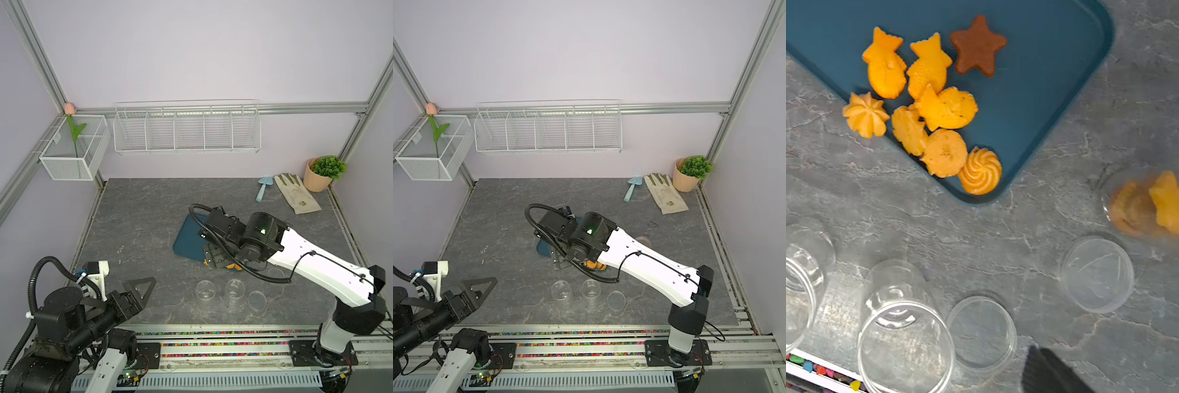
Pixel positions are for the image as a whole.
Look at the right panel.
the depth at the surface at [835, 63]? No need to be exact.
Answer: About 13 inches
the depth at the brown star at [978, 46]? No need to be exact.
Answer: About 13 inches
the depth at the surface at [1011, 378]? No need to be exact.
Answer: About 15 inches
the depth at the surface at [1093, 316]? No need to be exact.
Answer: About 16 inches
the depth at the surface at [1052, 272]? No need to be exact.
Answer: About 16 inches
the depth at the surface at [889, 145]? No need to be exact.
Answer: About 13 inches
